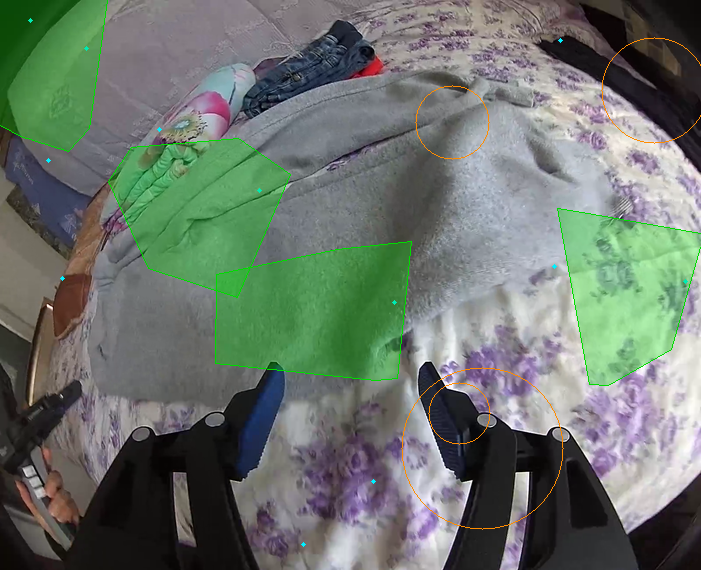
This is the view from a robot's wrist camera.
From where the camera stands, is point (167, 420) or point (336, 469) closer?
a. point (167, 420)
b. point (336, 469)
b
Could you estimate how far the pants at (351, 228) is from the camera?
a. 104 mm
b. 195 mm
b
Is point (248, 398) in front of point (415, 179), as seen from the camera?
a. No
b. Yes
b
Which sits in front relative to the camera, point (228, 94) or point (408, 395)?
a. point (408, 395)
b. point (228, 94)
a
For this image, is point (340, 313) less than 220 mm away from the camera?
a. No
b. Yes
b
